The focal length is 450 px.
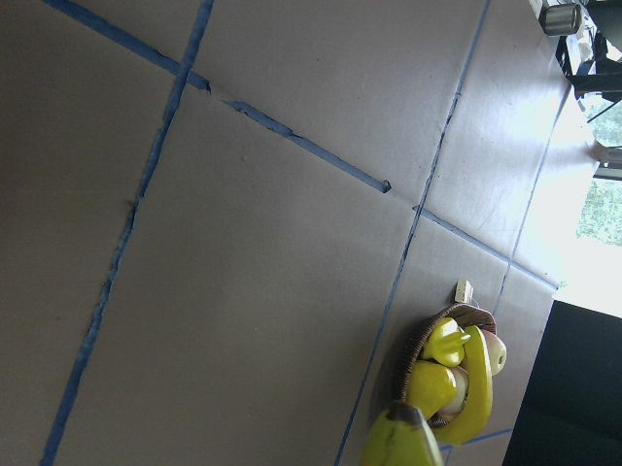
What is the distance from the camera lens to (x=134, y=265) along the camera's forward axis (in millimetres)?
355

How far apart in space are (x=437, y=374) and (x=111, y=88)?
543mm

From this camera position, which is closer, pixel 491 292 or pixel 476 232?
pixel 476 232

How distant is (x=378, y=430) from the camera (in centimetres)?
15.6

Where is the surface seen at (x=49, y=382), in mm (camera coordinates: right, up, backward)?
(-190, -106, -327)

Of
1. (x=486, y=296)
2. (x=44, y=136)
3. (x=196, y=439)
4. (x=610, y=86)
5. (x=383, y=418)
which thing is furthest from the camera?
(x=610, y=86)

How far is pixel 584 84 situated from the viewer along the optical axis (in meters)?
1.052

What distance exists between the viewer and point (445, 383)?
63.5 centimetres

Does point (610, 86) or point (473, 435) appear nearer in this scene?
point (473, 435)

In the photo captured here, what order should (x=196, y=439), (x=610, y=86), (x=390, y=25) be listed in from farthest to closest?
(x=610, y=86) > (x=390, y=25) > (x=196, y=439)

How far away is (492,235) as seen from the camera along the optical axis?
2.746ft

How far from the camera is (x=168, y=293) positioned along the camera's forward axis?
382 millimetres

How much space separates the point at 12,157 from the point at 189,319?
0.190 m

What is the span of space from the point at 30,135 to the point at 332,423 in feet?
1.594

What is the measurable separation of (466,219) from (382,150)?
0.886 feet

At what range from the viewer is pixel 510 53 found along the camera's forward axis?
0.738 metres

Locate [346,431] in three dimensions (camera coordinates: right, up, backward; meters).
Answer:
(0.048, -0.270, -0.621)

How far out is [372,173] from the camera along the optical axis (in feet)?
1.788

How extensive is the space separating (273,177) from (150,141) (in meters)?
0.128

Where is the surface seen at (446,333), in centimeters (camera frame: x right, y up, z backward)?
(19.7, -14.3, -66.0)

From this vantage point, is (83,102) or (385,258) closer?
(83,102)

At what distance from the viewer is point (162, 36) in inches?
13.15

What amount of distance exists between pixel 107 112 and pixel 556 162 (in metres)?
0.971
